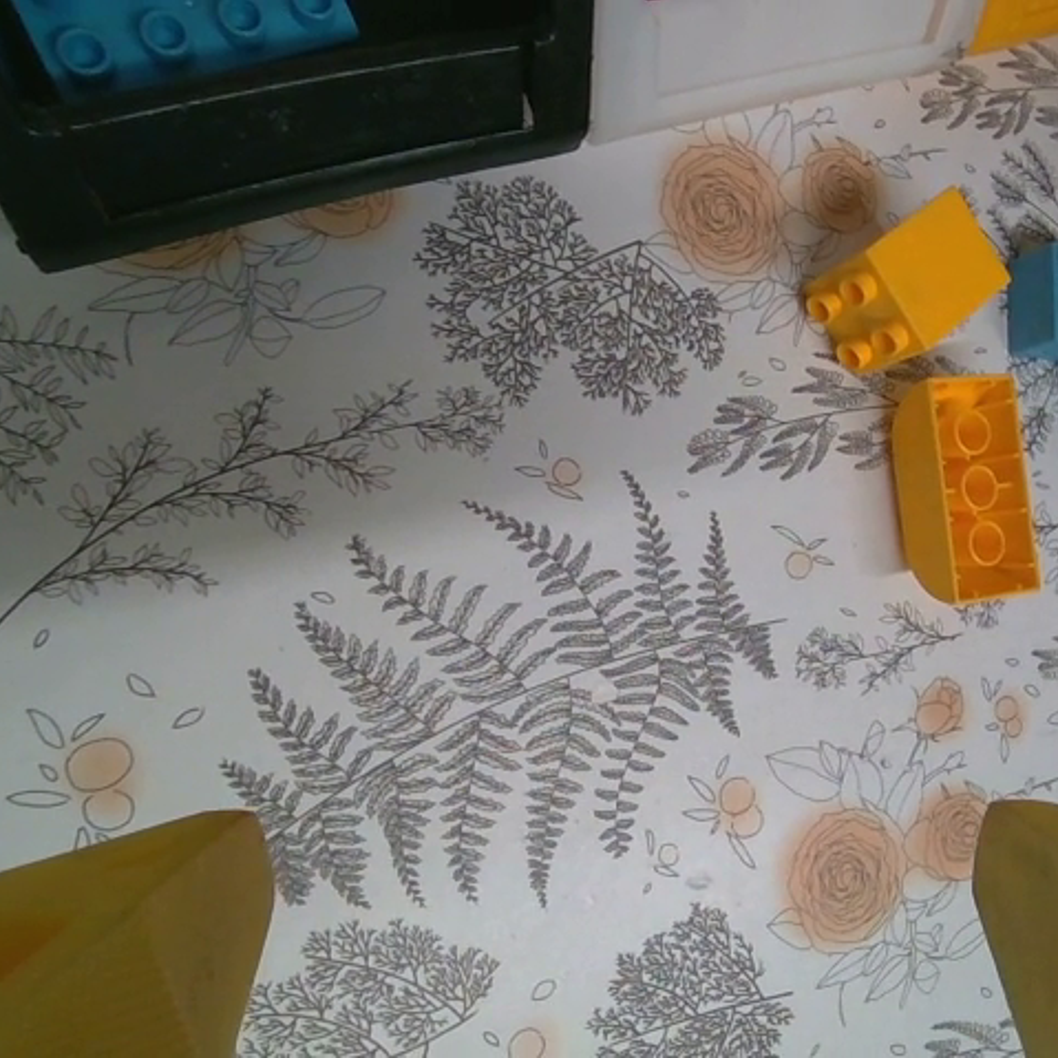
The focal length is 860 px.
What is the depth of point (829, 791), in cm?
24.6
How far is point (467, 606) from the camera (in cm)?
21.4
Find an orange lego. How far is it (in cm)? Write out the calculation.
Pixel: (886, 305)
Opposite edges: (877, 243), (941, 337)
Size in pixels = √((941 - 877)² + (337 - 243)²) = 114 px
True size ≈ 3.1 cm
Distance = focal length · true size / size in pixels = 860 · 3.1 / 114 = 23.4 cm
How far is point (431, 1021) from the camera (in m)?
0.20
